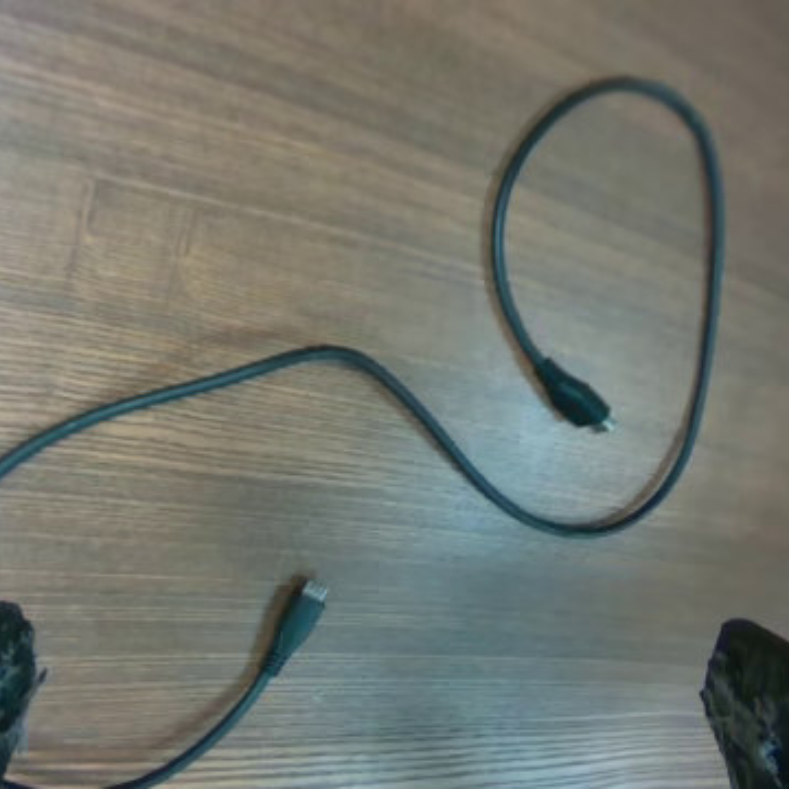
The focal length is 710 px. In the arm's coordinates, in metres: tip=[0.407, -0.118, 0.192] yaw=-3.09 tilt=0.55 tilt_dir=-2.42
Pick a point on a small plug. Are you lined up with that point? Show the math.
Small plug: at (577, 402)
Spot straight below the gripper: (153, 419)
Offset right in the image ~ 0.206 m
Offset up in the image ~ -0.003 m
Image right, in the arm's axes = (cos(yaw), sin(yaw)) = (cos(-3.09), sin(-3.09)) = (-0.999, -0.052)
Image up, in the arm's axes = (-sin(yaw), cos(yaw)) = (0.052, -0.999)
Move = offset right * image right + offset up * image up = 0.206 * (-0.999, -0.052) + (-0.003) * (0.052, -0.999) = (-0.206, -0.008) m
Goal = tip + move = (0.407, -0.118) + (-0.206, -0.008) = (0.201, -0.126) m
Length of the move = sqrt((-0.206)**2 + (-0.008)**2) = 0.206 m
Lined up (within 0.02 m)? 0.206 >= 0.02, so no
